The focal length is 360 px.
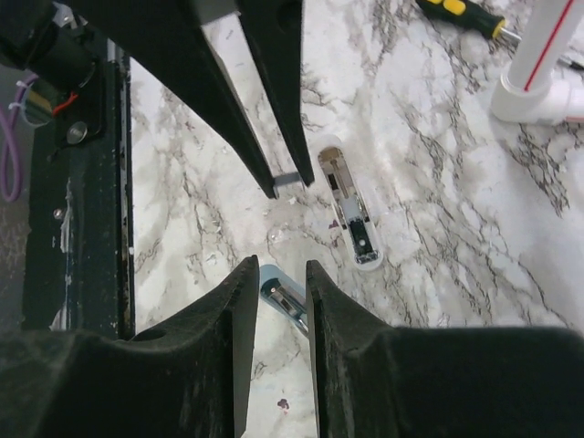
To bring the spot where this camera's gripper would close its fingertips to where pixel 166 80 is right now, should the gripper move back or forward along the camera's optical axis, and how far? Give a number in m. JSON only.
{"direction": "back", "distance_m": 0.046}

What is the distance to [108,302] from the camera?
0.36m

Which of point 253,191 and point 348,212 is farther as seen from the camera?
point 253,191

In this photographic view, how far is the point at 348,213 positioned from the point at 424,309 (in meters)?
0.10

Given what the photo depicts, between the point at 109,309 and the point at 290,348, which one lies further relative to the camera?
the point at 109,309

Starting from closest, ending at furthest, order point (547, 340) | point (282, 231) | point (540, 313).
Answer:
point (547, 340), point (540, 313), point (282, 231)

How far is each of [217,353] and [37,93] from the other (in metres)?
0.56

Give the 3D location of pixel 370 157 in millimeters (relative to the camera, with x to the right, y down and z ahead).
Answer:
(67, -57, 320)

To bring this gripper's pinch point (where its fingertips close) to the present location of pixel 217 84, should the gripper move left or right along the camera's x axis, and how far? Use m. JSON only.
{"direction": "left", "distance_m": 0.018}

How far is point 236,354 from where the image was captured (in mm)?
100

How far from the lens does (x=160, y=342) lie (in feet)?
0.22

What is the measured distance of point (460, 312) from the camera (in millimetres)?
266

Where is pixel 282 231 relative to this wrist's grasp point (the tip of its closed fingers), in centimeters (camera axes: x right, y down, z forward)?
(-0.5, -1.1, 17.7)

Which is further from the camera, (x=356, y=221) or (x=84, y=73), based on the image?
(x=84, y=73)

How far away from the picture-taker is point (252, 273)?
5.32 inches

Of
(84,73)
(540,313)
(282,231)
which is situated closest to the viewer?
(540,313)

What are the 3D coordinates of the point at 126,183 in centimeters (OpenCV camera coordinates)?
(-18.8, -4.2, 39.7)

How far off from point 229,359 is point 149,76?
0.43m

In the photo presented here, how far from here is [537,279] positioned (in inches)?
10.11

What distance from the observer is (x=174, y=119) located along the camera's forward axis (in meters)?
0.40

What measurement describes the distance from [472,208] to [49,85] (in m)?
0.54

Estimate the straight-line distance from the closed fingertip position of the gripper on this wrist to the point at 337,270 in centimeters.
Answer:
16.0

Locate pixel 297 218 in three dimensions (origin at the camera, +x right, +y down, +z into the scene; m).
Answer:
(0.003, -0.003, 0.325)

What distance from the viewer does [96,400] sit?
0.124ft

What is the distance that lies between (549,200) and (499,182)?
37 mm

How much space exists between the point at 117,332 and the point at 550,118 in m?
0.42

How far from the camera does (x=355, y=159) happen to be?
0.32 m
